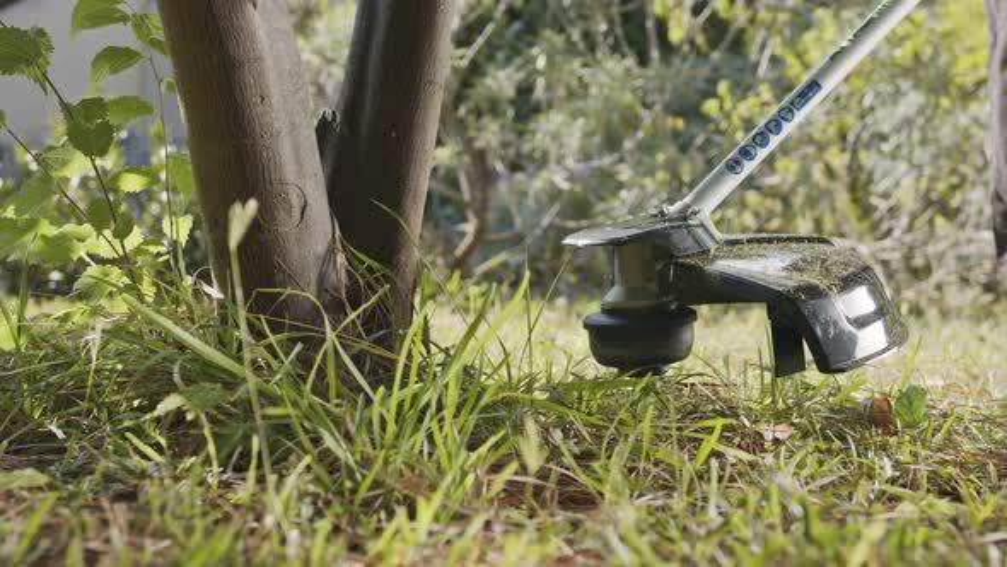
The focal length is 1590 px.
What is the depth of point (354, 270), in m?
1.606
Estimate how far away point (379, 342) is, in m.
1.629
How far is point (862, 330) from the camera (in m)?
1.553
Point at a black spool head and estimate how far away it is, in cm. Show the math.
Position in the image: (640, 339)
Opposite edges: (589, 340), (693, 335)
Size in the image = sqrt((693 - 589)**2 + (340 - 335)**2) = 104 px
Physical size ~ 10.8 cm
Depth = focal length * physical size / size in the image = 1590 * 10.8 / 104 = 165.1 cm
